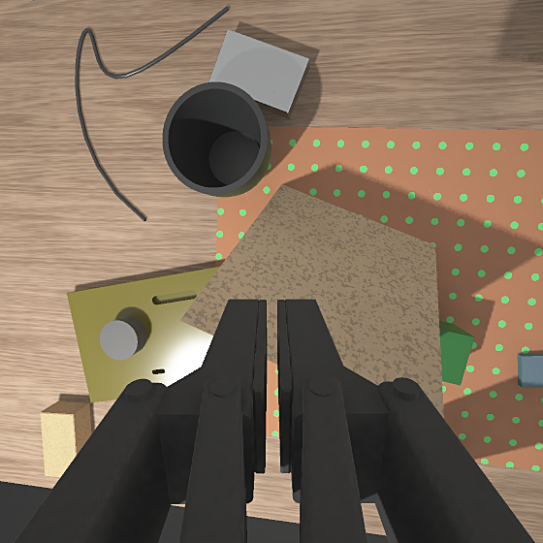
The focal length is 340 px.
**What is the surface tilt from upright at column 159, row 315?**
Around 90°

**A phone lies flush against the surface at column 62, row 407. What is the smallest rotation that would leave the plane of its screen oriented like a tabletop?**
Around 90°

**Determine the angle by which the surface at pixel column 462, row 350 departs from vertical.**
Around 90°

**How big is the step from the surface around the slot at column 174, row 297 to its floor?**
Around 0.6 centimeters

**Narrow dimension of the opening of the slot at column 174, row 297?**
Around 0.9 centimeters

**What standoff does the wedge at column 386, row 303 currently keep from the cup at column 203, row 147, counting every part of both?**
Around 1.6 centimeters

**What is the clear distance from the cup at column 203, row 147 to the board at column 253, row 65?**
Around 1.6 centimeters

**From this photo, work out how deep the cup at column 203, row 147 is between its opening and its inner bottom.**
Around 6.3 centimeters

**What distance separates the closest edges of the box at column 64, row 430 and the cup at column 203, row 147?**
Around 25.2 centimeters

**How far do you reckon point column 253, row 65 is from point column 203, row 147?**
Around 8.0 centimeters

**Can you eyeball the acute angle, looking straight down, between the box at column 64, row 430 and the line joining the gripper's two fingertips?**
Around 90°

